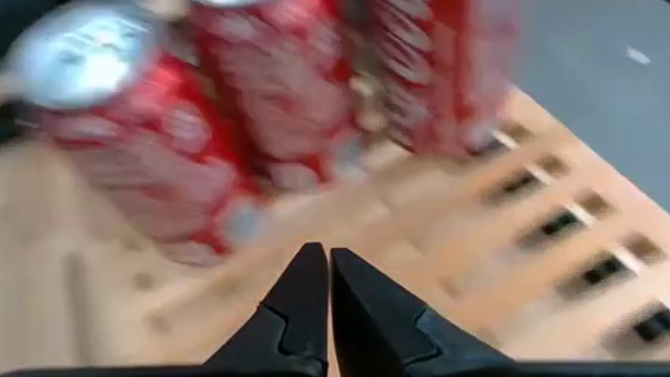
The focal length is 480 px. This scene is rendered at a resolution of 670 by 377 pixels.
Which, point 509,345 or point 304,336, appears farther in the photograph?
point 509,345

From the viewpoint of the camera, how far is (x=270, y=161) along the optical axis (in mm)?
230

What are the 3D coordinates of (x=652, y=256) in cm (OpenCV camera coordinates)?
(13.7, 2.9, 21.9)

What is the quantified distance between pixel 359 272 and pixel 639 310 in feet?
0.560

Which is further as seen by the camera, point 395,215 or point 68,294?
point 68,294

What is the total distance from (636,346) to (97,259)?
449mm

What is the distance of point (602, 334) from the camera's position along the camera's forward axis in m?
0.203

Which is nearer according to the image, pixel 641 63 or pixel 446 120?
pixel 446 120

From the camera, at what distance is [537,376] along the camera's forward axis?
36 mm

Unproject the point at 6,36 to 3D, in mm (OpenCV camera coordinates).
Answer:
(-369, -171, 501)

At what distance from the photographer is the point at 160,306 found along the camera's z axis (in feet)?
0.792

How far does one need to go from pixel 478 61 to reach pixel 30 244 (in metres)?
0.500

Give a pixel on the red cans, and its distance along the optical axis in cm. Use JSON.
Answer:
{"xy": [270, 63], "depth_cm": 18.0}

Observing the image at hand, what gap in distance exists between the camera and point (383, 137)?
267 millimetres

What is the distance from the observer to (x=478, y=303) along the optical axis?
0.716ft

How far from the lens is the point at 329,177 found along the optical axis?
250 mm

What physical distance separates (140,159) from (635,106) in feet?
5.355

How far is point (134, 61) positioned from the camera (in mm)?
157
